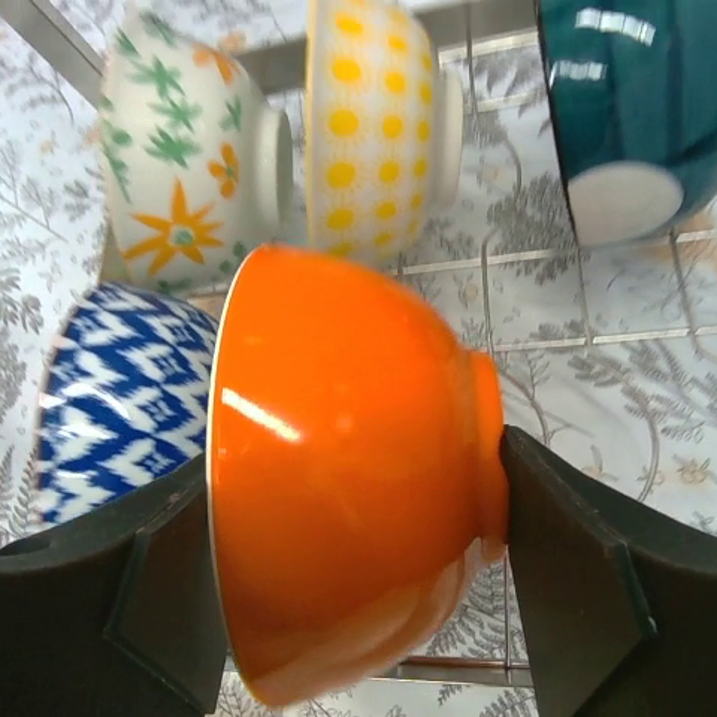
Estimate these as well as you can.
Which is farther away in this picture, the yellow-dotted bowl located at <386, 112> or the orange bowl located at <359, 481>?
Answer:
the yellow-dotted bowl
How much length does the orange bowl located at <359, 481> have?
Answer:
about 3.5 inches
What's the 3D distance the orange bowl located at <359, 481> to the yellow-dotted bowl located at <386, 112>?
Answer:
about 5.3 inches
